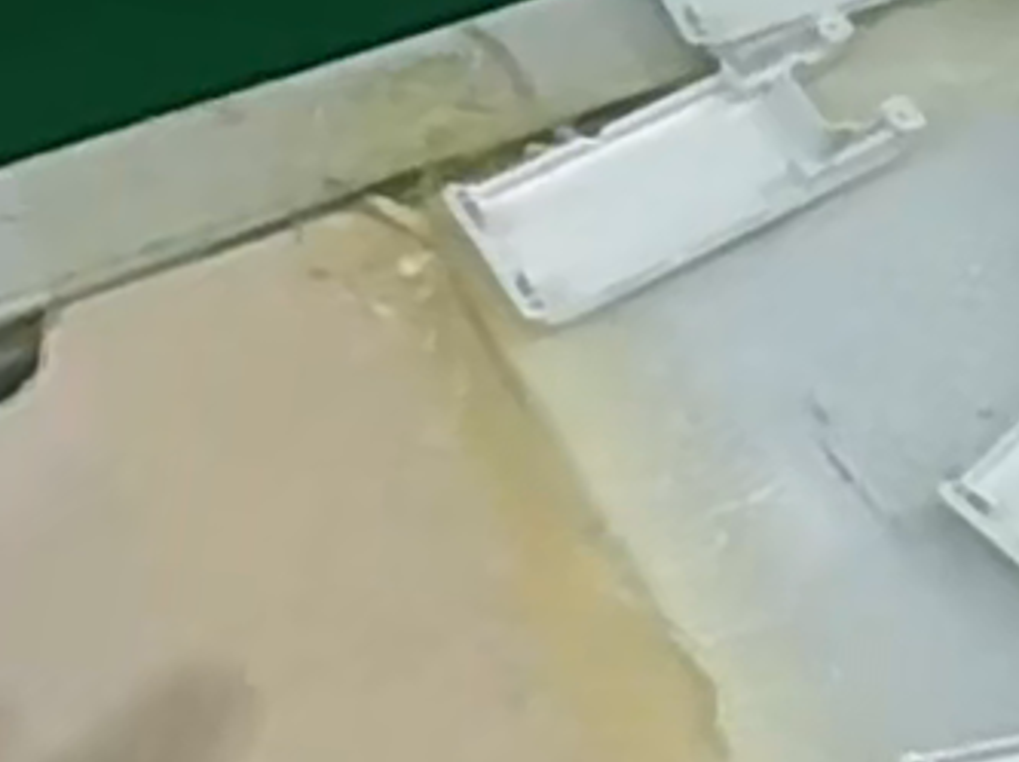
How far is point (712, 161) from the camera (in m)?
0.463
